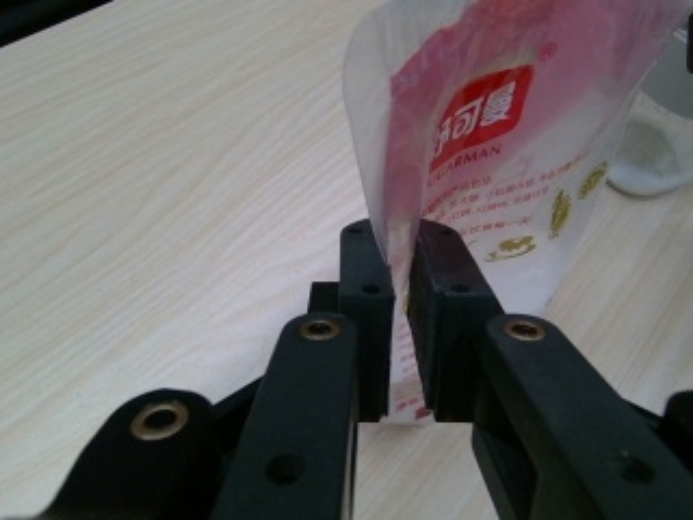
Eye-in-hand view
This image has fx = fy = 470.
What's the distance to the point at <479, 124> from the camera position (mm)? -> Roughly 100 millimetres.
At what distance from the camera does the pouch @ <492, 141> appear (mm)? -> Roughly 108 millimetres.
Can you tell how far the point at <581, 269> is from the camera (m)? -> Roughly 0.276 metres.
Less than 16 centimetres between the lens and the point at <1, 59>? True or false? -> False.
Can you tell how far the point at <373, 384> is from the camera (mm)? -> Roughly 84 millimetres.
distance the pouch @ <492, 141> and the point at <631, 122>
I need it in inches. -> Roughly 9.0 inches.
